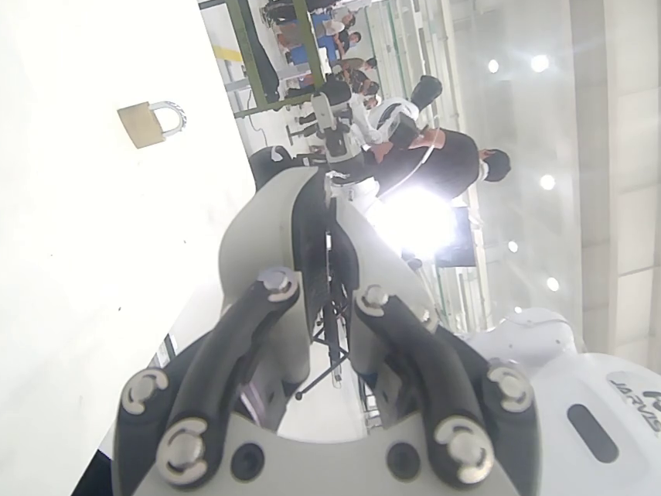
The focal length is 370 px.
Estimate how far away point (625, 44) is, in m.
3.26
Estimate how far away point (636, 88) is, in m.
3.38
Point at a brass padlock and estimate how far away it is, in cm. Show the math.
Pixel: (140, 121)
Opposite edges: (148, 102), (159, 142)
Size in the image = √((159 − 148)² + (142 − 102)²) = 41 px
True size ≈ 4.2 cm
Distance from the camera = focal length × true size / size in the image = 370 × 4.2 / 41 = 37.9 cm
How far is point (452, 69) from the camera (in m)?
5.07
